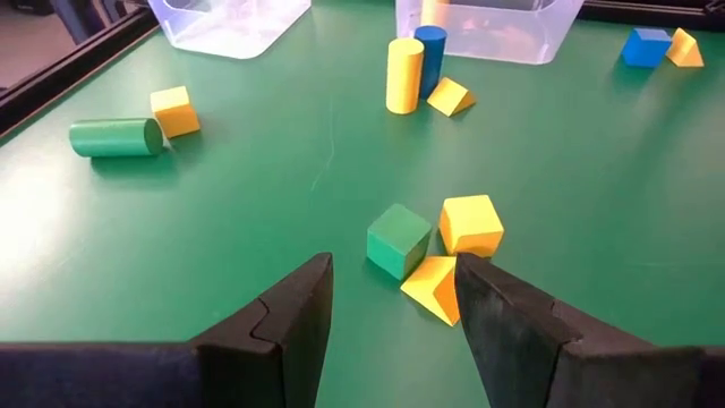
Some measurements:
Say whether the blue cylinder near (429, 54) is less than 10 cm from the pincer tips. nope
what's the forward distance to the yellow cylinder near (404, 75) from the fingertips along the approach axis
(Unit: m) 0.243 m
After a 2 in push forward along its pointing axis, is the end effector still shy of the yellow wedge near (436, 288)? yep
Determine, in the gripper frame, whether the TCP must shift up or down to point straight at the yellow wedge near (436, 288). down
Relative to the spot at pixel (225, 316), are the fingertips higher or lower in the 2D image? higher
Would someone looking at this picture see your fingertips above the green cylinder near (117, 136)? nope
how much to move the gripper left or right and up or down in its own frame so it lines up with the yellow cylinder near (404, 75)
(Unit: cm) 2.4 cm to the right; 5.5 cm up
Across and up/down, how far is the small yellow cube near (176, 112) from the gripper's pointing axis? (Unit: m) 0.177 m to the left; 0.024 m up
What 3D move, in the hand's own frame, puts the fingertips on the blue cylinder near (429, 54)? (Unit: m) 0.047 m to the right; 0.072 m up; 0.260 m forward
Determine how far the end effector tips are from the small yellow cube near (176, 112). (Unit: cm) 29.3 cm
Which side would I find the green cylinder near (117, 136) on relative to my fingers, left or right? left
